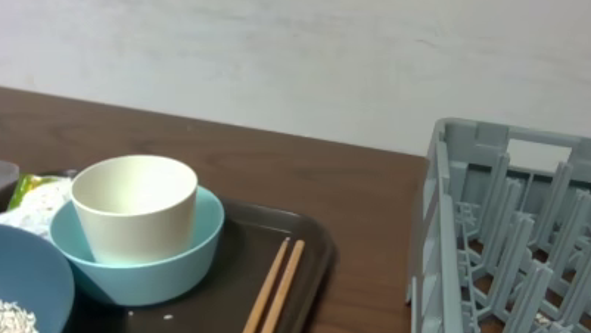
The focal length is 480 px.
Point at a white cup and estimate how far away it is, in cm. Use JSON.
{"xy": [136, 190], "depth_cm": 33.1}
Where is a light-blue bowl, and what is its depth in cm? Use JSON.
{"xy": [128, 286], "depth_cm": 30.2}
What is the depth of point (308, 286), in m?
0.362
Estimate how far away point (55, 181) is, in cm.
38.9
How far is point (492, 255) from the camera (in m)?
0.423
